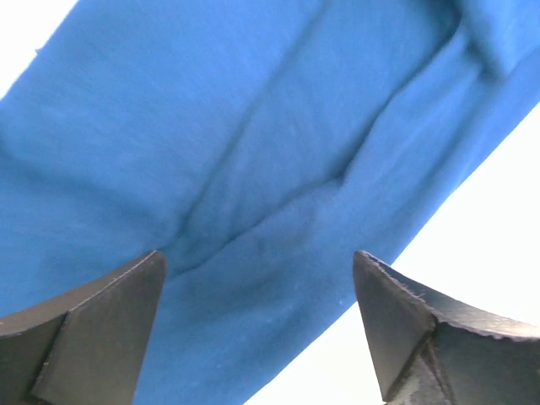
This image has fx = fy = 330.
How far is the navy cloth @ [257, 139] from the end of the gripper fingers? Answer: 69 mm away.
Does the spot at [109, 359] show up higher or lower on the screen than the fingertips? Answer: The spot at [109, 359] is lower in the image.
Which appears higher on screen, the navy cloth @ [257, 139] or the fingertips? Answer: The navy cloth @ [257, 139] is higher in the image.
